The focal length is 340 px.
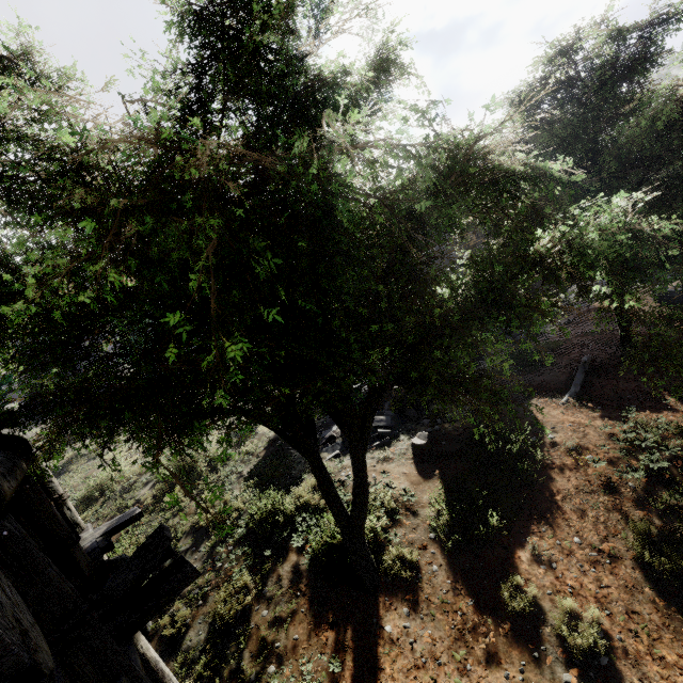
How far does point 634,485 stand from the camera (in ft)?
21.9

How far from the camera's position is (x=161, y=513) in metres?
9.66

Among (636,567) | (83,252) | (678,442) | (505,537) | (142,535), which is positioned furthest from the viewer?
(142,535)

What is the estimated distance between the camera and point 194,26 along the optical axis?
3.85m

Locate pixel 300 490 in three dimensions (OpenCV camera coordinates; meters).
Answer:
(-1.03, 3.72, 8.54)

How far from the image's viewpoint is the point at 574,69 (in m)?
7.93

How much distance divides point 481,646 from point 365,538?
2286 millimetres

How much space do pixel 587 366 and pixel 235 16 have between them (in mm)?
11439

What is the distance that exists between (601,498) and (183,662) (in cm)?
835

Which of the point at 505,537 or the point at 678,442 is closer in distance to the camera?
the point at 505,537

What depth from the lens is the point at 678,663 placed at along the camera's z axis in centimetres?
454

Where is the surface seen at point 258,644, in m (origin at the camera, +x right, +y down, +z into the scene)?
(-1.44, 5.27, 5.95)

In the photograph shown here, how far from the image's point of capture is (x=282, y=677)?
553 centimetres

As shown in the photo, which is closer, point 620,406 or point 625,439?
point 625,439

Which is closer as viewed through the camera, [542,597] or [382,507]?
[542,597]

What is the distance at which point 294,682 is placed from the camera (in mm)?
5434

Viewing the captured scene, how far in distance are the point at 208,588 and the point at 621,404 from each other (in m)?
10.7

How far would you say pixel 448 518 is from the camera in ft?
23.6

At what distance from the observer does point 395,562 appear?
645 cm

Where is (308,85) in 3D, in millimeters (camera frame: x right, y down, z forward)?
(-366, -2874, 3840)

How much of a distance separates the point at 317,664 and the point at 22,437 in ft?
19.8

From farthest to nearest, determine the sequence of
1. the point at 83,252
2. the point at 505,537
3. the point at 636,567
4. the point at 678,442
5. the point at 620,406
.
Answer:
the point at 620,406 > the point at 678,442 > the point at 505,537 > the point at 636,567 > the point at 83,252

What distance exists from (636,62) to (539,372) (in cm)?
774
